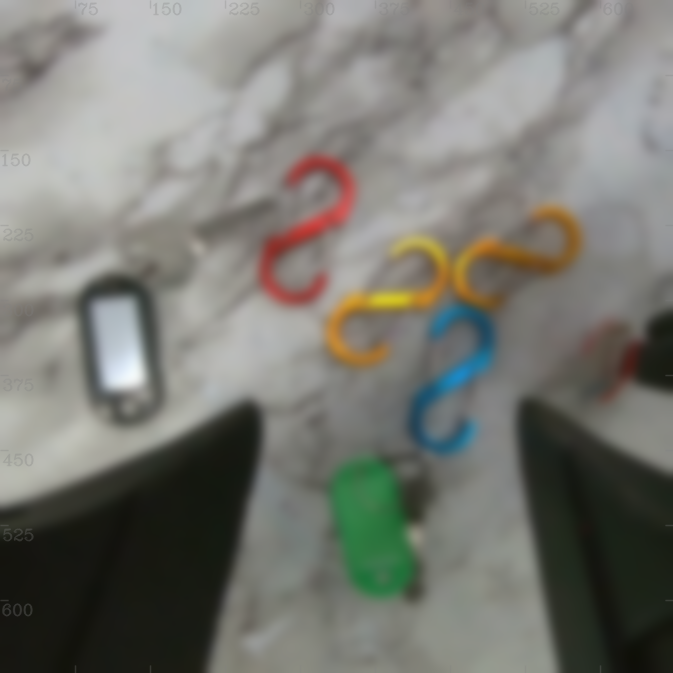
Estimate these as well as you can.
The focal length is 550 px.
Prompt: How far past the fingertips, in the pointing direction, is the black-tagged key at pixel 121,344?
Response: It's 3.1 centimeters.

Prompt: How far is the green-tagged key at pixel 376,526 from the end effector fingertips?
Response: Looks like 5.6 centimeters.

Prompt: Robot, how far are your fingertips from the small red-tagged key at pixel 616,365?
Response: 6.6 centimeters.

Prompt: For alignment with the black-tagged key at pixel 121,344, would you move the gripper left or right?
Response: Left, judging by the image.

